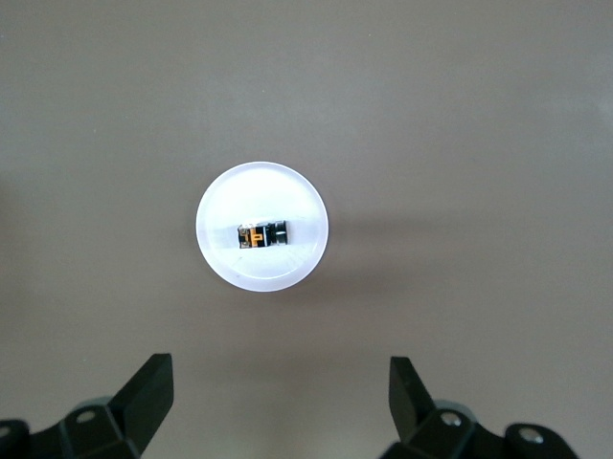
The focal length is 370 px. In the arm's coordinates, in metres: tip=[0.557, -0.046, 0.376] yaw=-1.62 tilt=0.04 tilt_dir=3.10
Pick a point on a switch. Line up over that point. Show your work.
Switch: at (263, 235)
Going straight down, the gripper lands at: (298, 233)
Error right in the image ≈ -0.047 m
Error up in the image ≈ 0.002 m
Image right, in the arm's axes = (cos(yaw), sin(yaw)) = (cos(-1.62), sin(-1.62)) = (-0.049, -0.999)
Image up, in the arm's axes = (-sin(yaw), cos(yaw)) = (0.999, -0.049)
Move = error right × image right + error up × image up = -0.047 × (-0.049, -0.999) + 0.002 × (0.999, -0.049) = (0.004, 0.047) m
Target = tip + move = (0.557, -0.046) + (0.004, 0.047) = (0.561, 0.001) m
Length of the move = √(0.004² + 0.047²) = 0.047 m
Already lined up (within 0.02 m)? 0.047 ≥ 0.02, so no
